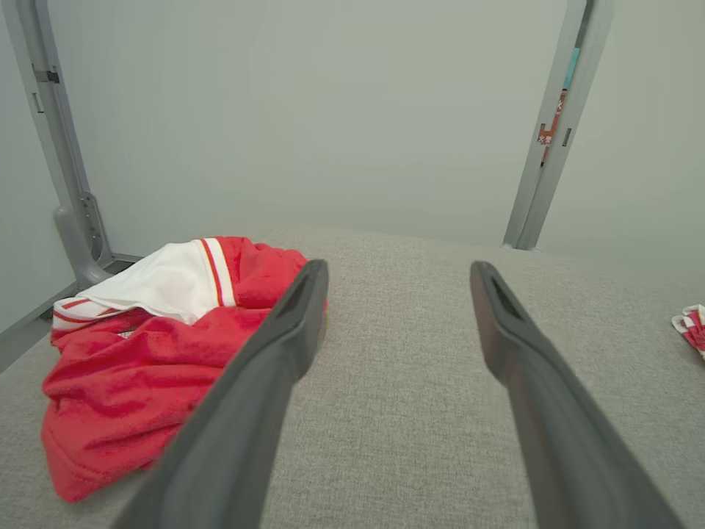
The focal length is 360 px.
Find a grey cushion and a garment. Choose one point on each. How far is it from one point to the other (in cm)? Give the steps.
Grey cushion: pixel (399, 456), depth ≈ 21.0 cm
Garment: pixel (150, 331), depth ≈ 23.2 cm
Offset across the image ≈ 17.6 cm
Depth offset = 23.2 − 21.0 = 2.2 cm
Distance = √(offset across the image² + depth offset²) = √(17.6² + 2.2²) = 17.7 cm
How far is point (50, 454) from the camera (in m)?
0.174
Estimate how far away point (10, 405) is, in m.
0.221
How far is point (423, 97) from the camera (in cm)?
67.2
